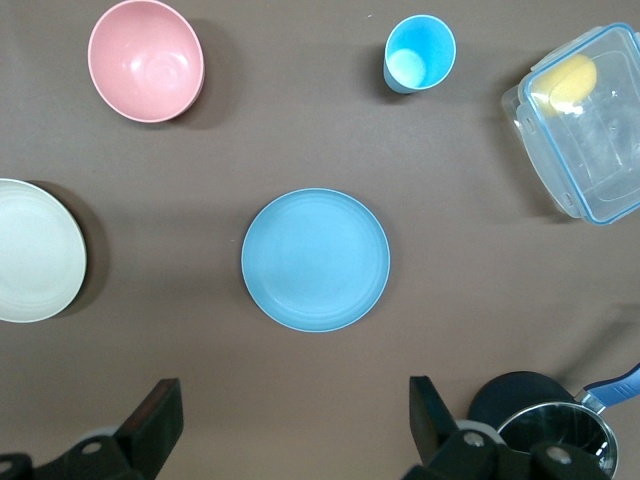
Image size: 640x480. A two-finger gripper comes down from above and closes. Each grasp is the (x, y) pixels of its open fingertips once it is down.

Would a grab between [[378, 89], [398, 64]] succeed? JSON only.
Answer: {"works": true}

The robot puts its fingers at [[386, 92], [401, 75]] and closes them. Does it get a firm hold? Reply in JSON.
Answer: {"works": true}

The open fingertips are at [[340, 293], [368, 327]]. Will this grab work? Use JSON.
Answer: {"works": true}

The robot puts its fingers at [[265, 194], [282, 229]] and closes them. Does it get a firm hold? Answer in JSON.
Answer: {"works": true}

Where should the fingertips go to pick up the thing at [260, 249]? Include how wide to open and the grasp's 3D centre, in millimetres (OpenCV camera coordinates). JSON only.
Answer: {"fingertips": [[235, 252], [273, 256]], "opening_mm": 53, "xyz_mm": [-94, 18, 538]}

